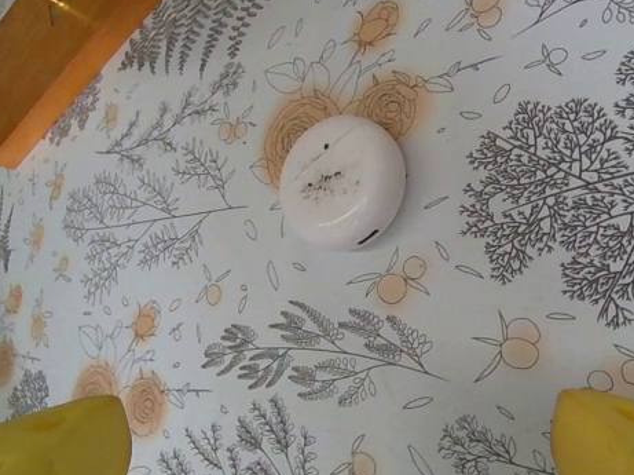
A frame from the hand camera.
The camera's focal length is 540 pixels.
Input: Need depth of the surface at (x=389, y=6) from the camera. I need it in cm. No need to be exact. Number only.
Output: 21
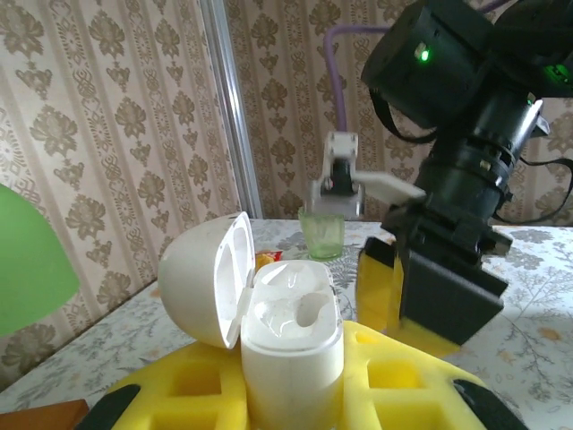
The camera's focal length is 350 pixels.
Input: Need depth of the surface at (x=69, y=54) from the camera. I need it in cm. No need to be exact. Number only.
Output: 52
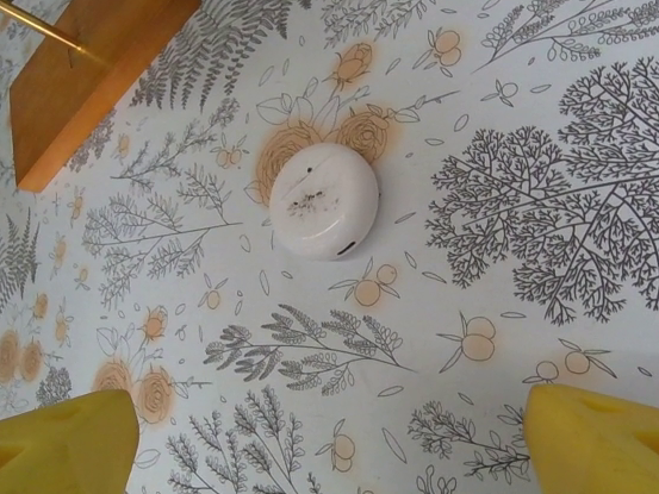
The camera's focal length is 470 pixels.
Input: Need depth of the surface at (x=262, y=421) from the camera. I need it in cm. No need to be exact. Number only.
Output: 21
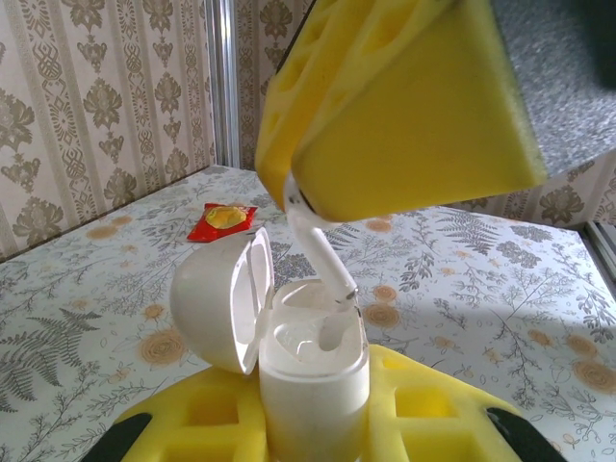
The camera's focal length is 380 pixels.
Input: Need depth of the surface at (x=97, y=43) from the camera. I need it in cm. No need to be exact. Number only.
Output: 53
